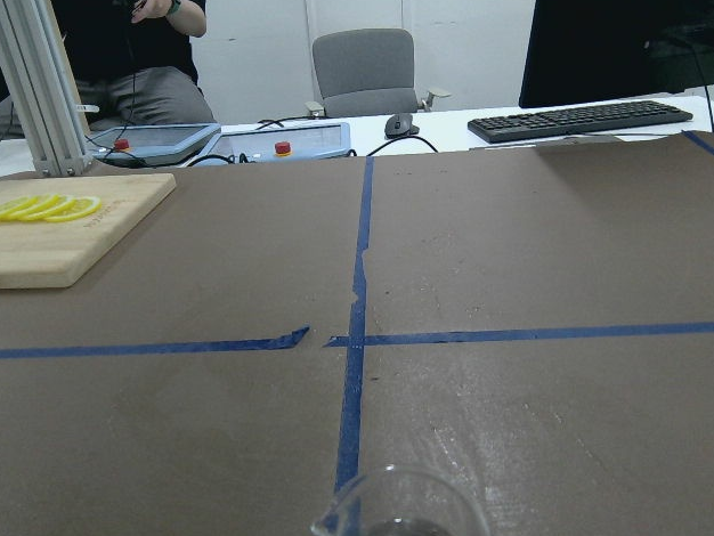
From where the picture was taken, the spot at pixel x=269, y=65 is about 2.44m away.
Of the spot at pixel x=322, y=43 and the spot at pixel x=314, y=355, the one in front from the camera's view is the spot at pixel x=314, y=355.
The depth of the spot at pixel x=256, y=132 is 1.15m.
The spot at pixel x=57, y=40 lies at a distance from the spot at pixel x=256, y=132 of about 0.52m.
Taking depth into account, the spot at pixel x=269, y=65 and the spot at pixel x=438, y=29 are 0.79m apart.
